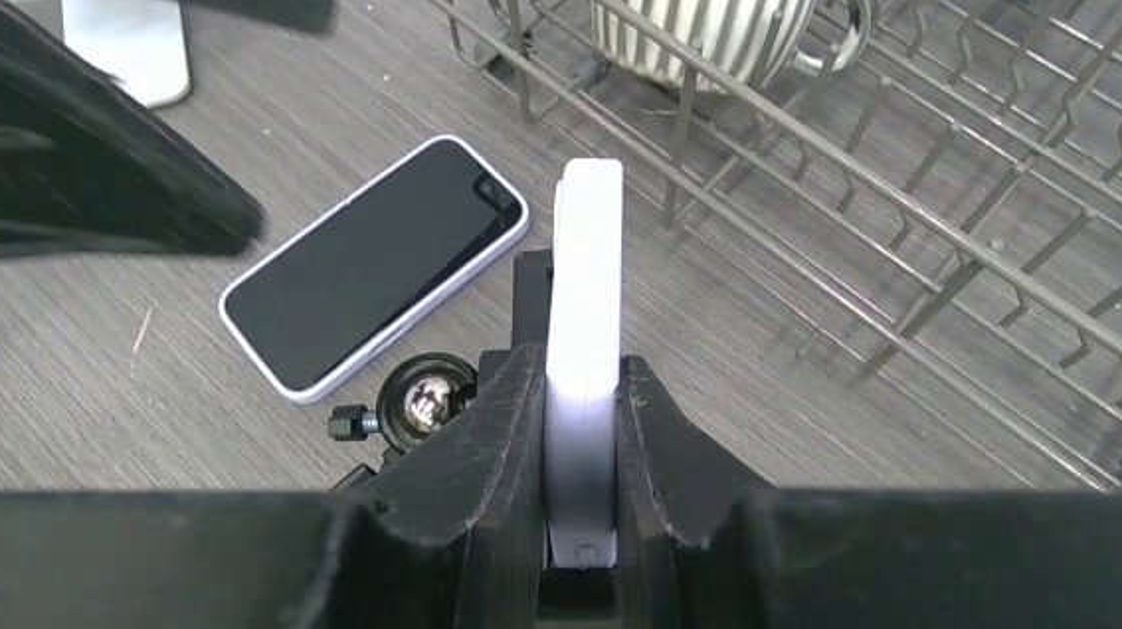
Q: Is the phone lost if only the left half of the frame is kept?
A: no
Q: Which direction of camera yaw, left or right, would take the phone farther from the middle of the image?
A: right
